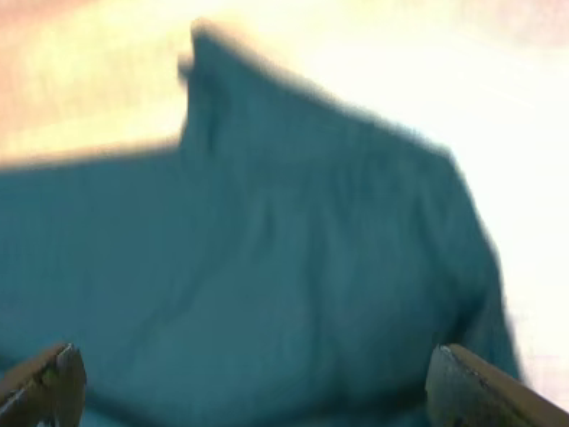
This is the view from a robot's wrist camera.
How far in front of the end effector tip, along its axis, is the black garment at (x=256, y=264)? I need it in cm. 21.7 cm.
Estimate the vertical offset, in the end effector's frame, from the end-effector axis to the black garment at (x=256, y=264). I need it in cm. 11.4 cm down.
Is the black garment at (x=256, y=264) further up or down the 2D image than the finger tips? Up.
